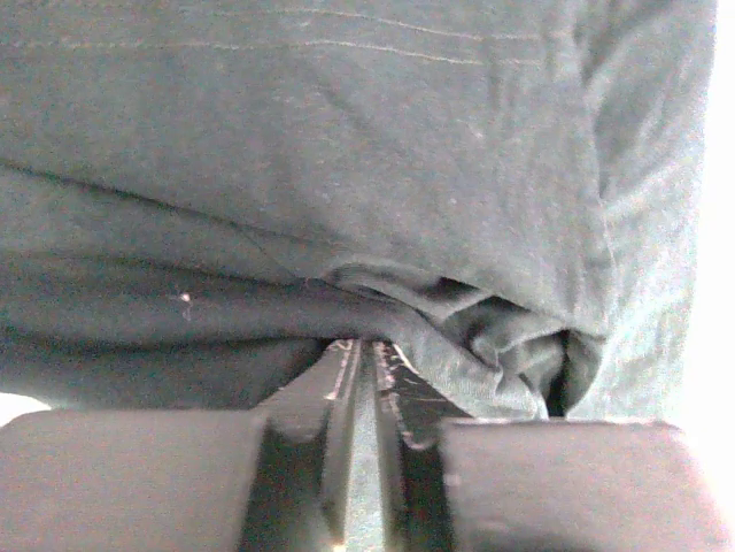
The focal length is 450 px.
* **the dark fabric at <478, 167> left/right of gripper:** Right
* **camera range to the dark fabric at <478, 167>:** 6 in
